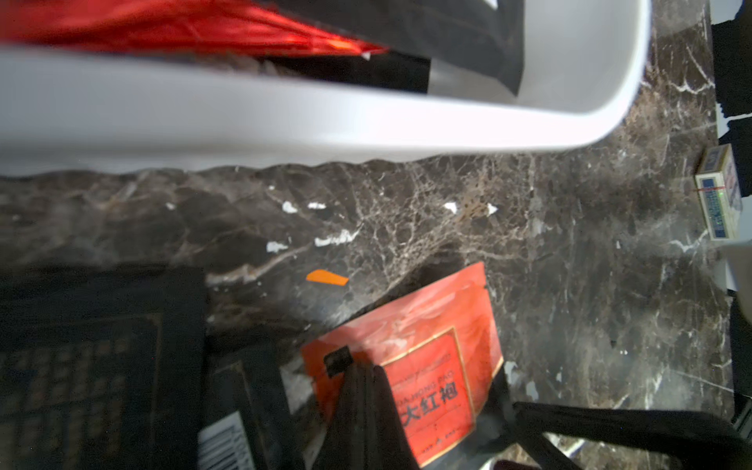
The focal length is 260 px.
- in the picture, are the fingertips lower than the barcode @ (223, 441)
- no
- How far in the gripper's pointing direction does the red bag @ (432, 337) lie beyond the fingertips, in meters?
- roughly 0.018 m
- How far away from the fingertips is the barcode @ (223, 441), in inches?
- roughly 1.8 in
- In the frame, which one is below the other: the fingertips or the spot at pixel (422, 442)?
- the spot at pixel (422, 442)
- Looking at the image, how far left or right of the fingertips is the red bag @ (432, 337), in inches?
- right 1.1 in
